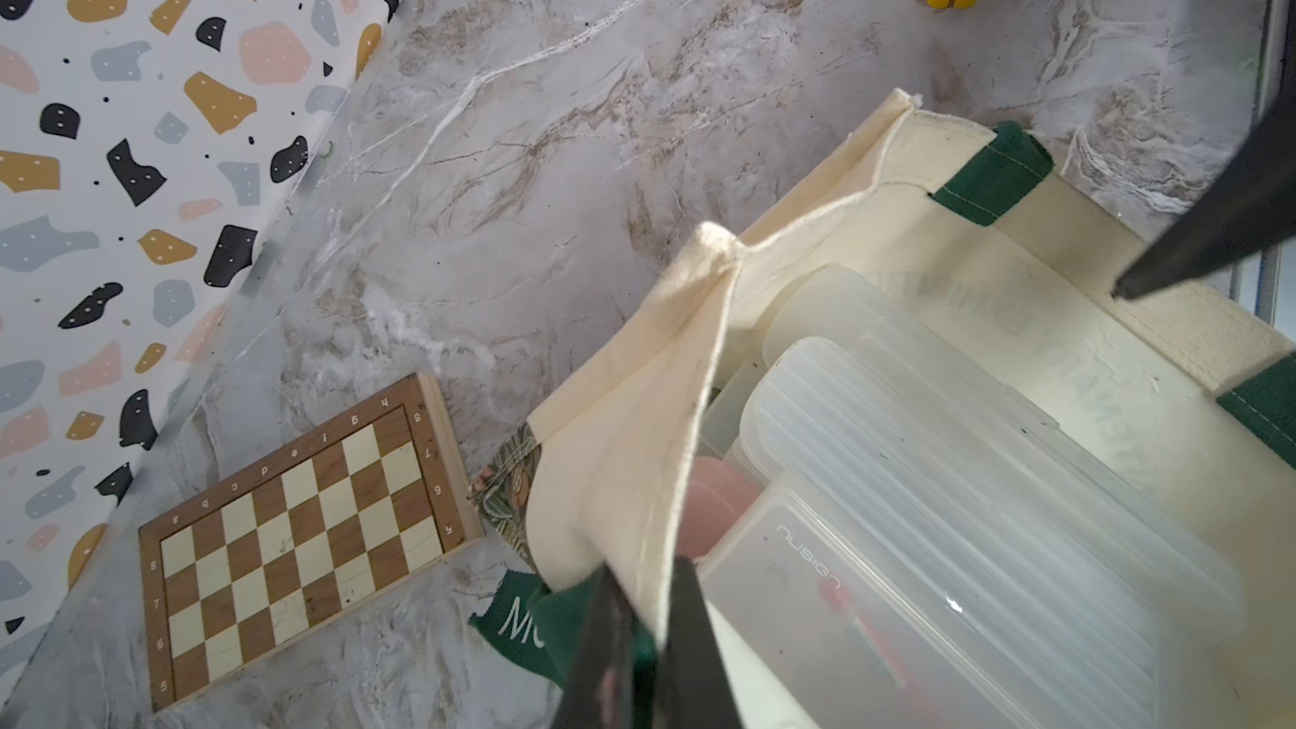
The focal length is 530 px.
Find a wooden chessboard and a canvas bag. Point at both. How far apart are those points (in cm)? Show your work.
Wooden chessboard: at (309, 531), depth ~ 36.8 cm
Canvas bag: at (1257, 435), depth ~ 21.4 cm
Offset in the image plane ~ 49.2 cm
Depth offset = 36.8 - 21.4 = 15.4 cm
Straight-line distance = sqrt(offset in the image plane**2 + depth offset**2) = sqrt(49.2**2 + 15.4**2) = 51.6 cm
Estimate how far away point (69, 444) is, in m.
0.414
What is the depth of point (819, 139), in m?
0.422
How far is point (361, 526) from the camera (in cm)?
36.4
